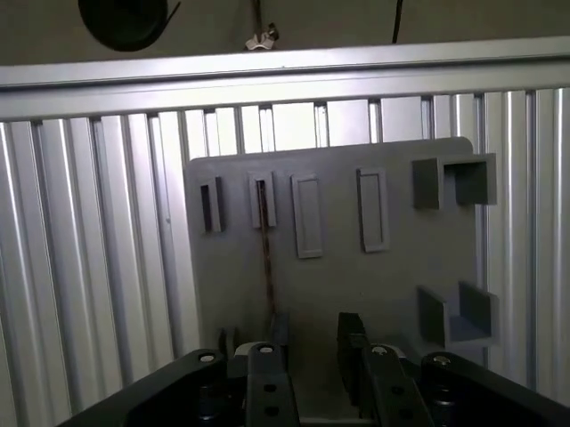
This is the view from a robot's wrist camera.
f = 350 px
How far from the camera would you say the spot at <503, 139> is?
Approximately 26.2 cm.
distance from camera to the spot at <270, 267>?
Approximately 25.2 cm.
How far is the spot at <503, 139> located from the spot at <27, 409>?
Approximately 41.0 cm.
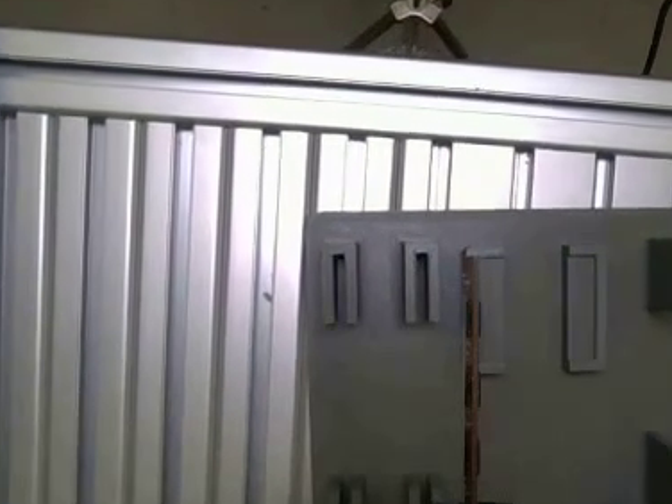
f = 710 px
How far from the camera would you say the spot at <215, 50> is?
Approximately 33.6 cm.
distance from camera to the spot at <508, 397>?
Approximately 32.2 cm.
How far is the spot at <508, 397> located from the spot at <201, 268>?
Approximately 15.6 cm.
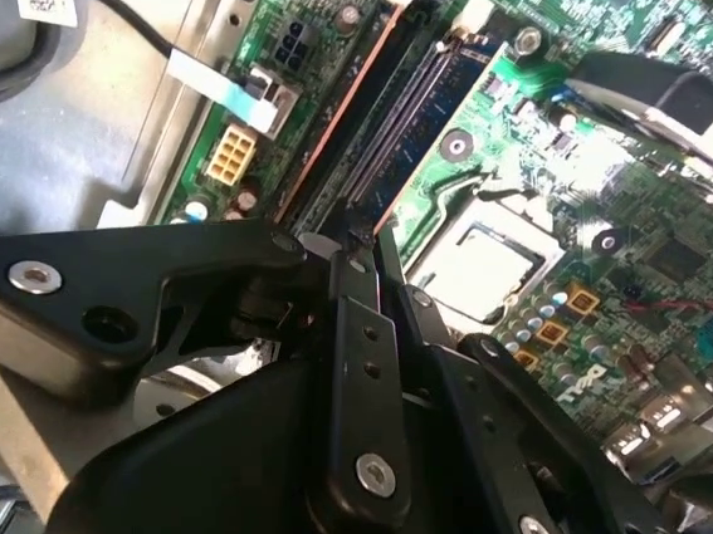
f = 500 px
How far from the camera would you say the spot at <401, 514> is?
Approximately 6.1 cm.
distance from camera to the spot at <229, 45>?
Approximately 16.7 cm.
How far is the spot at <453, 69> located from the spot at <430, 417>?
Approximately 10.9 cm.
